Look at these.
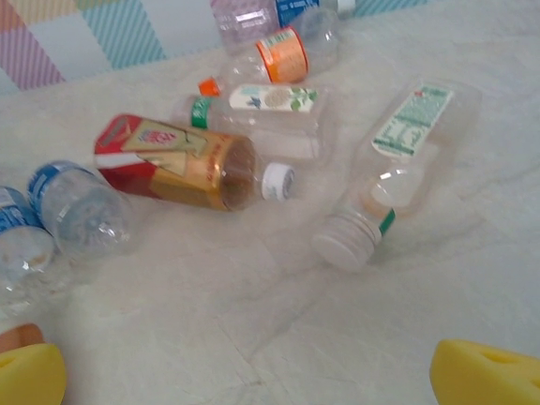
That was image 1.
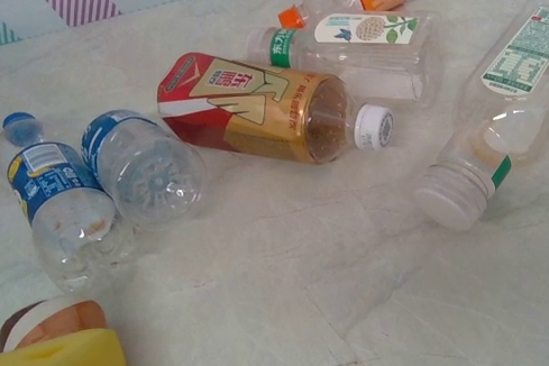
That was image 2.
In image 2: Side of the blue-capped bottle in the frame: left.
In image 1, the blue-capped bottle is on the left.
